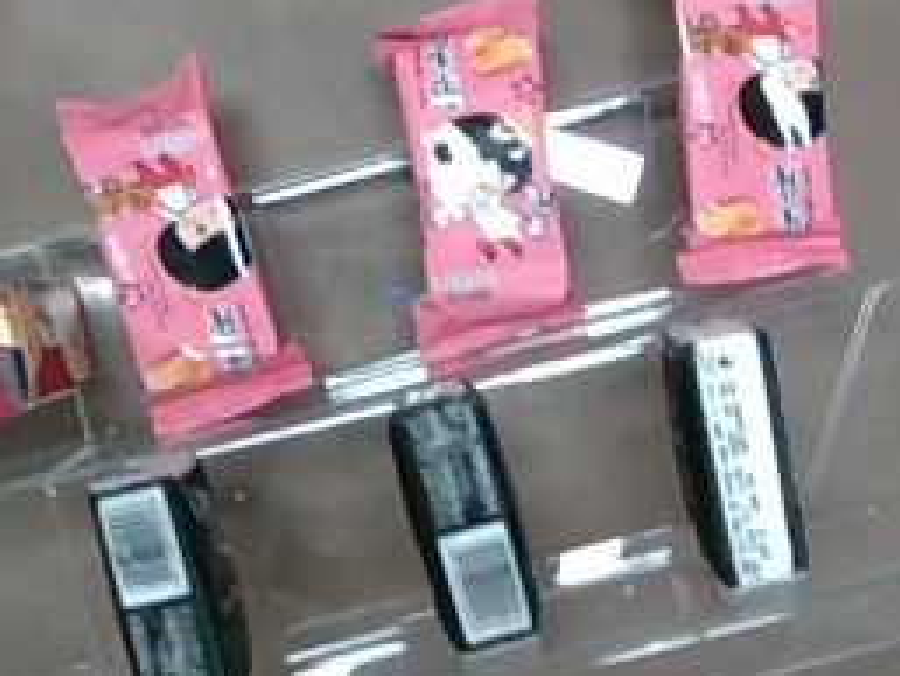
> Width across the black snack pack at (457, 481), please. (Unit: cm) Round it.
around 3 centimetres
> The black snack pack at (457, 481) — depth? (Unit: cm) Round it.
around 38 centimetres
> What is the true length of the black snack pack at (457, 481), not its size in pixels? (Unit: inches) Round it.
around 3 inches
